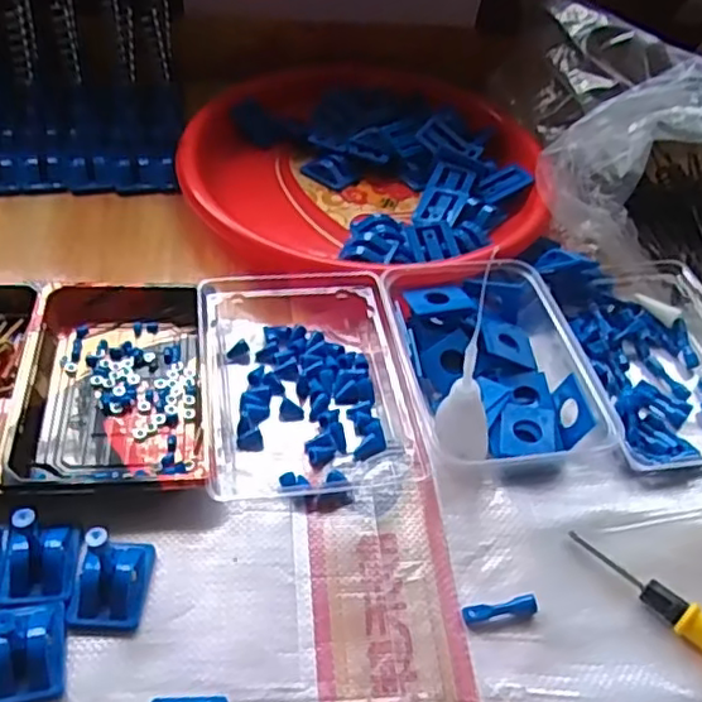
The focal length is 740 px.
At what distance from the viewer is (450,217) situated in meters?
0.59

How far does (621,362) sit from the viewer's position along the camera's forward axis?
1.654ft

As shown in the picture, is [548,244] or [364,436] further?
[548,244]

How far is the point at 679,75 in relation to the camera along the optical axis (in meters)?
0.57

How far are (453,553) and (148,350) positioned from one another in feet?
0.76

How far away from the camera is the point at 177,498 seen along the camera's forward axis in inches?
15.93

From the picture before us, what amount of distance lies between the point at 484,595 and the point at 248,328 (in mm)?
233

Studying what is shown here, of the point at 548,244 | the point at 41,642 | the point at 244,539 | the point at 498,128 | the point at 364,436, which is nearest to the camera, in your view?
the point at 41,642

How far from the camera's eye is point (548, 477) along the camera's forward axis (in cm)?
43.9

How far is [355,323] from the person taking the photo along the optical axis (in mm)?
518

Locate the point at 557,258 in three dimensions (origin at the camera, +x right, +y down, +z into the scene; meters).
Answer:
(0.150, -0.067, 0.536)

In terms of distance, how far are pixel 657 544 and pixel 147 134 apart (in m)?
0.51

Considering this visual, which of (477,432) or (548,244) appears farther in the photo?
(548,244)

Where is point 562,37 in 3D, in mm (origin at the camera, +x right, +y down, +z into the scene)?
(175, -260, 612)

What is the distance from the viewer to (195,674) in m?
0.34

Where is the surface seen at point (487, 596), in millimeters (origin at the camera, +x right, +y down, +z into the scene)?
(70, 126, 380)

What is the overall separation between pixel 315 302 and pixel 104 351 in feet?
0.49

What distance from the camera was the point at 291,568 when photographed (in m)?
0.39

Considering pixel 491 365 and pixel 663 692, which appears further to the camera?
pixel 491 365

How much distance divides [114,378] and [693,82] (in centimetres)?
47.2

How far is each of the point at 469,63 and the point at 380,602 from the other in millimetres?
543

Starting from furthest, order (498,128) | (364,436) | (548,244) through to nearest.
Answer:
(498,128)
(548,244)
(364,436)

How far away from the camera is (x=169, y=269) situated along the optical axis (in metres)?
0.55
